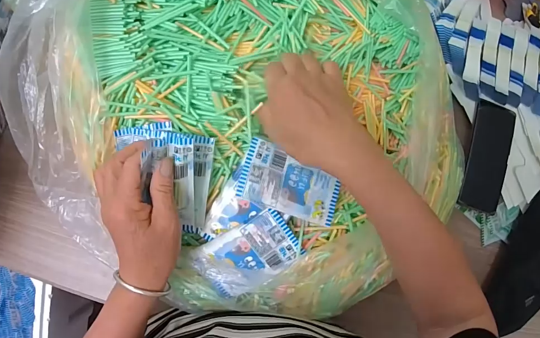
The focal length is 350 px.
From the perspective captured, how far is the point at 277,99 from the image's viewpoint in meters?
0.334

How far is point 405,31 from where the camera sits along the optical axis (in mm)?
390

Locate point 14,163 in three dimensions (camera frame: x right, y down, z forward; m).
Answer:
(-0.384, -0.019, 0.418)

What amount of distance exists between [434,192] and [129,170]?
1.126 feet

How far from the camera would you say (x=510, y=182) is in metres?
0.447

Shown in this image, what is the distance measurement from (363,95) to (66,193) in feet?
1.210

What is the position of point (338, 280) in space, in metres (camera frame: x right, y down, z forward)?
(0.079, 0.122, 0.366)

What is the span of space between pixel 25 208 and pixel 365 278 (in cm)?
47.7

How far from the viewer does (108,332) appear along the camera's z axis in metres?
0.282

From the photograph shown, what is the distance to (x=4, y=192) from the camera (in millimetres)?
409

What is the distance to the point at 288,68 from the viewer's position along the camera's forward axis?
0.344 m

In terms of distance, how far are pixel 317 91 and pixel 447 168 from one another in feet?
0.681

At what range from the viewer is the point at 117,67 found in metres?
0.328

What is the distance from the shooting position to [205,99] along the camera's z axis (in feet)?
1.187

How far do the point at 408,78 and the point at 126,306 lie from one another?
414mm

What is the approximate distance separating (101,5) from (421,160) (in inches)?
15.35

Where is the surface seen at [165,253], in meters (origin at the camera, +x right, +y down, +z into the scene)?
(-0.095, 0.076, 0.297)

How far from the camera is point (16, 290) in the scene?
1.692ft
